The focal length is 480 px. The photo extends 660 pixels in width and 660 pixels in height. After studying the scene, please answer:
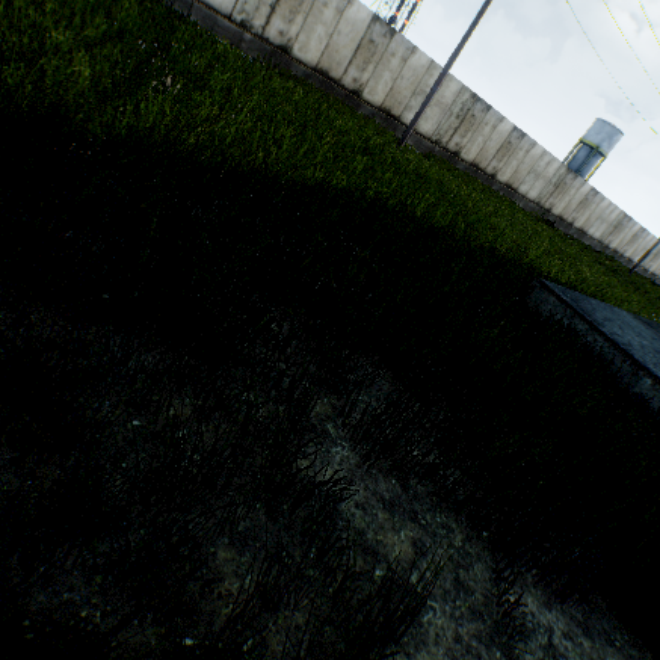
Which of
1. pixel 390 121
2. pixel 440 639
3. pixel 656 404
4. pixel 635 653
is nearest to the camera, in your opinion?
pixel 440 639

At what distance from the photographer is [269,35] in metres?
16.6

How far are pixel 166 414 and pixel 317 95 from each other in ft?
54.4

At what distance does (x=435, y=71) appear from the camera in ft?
66.9

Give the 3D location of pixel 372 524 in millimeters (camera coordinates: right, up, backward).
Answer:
(246, -1056, -2744)

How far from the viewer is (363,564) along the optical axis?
2.51 m

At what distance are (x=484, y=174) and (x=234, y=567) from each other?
1083 inches

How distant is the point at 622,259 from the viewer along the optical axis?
41524 millimetres

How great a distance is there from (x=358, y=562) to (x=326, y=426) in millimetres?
889

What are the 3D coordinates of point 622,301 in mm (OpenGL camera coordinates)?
(9759, 993, -15377)

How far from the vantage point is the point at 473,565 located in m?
2.90

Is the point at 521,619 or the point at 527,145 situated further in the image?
the point at 527,145

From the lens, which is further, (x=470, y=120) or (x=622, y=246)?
(x=622, y=246)

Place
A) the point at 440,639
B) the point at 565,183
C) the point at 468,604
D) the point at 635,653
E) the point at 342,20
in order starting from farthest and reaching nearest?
the point at 565,183 → the point at 342,20 → the point at 635,653 → the point at 468,604 → the point at 440,639

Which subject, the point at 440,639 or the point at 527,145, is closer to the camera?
the point at 440,639

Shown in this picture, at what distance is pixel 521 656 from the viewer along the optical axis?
2567 mm

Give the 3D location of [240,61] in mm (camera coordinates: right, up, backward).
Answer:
(-2308, 7114, -12351)

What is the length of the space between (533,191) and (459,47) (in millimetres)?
16487

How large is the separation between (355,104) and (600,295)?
1250 cm

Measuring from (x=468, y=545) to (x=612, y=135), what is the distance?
230 ft

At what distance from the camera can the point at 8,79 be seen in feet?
11.7

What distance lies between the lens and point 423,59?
1975 centimetres

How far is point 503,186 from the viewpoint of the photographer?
90.6ft
